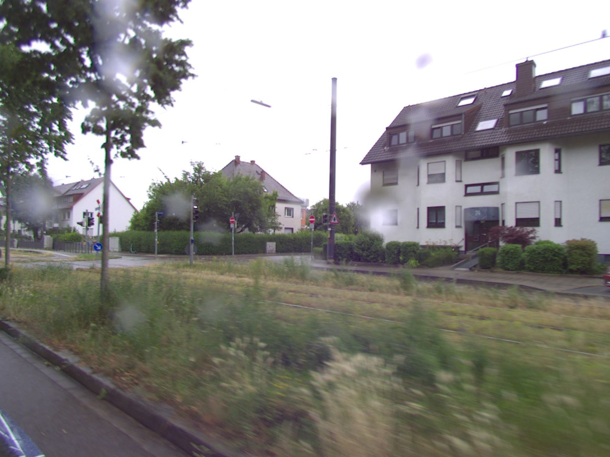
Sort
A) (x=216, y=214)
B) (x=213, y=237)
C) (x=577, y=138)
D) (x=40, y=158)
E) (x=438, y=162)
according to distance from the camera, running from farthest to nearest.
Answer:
(x=216, y=214), (x=213, y=237), (x=438, y=162), (x=577, y=138), (x=40, y=158)

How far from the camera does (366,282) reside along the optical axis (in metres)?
12.4

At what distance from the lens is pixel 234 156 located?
56.2 meters

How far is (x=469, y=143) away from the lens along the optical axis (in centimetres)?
2298

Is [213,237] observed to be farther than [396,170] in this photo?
Yes

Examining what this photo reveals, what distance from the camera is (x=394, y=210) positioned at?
2729 centimetres

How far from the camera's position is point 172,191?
33.8 m

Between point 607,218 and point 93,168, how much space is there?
22.5 meters

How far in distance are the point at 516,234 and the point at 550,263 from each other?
3204mm

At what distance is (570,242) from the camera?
1622cm

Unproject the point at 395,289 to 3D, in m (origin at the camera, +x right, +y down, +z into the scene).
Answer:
(2.60, 1.69, 11.11)

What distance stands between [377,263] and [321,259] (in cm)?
478

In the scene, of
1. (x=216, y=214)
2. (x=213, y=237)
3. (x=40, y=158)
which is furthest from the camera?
(x=216, y=214)

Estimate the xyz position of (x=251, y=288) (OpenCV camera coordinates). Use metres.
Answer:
(-1.62, 1.74, 11.83)

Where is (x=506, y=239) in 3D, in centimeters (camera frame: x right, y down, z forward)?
(1013, 53, 1943)

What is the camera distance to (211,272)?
682 inches

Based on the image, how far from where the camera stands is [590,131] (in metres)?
18.8

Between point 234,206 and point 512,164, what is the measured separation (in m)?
24.2

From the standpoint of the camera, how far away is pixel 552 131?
20121mm

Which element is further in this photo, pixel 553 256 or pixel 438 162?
pixel 438 162

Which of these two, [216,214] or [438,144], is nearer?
[438,144]

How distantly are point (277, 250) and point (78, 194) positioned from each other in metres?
48.6

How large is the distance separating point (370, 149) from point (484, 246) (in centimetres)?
1266
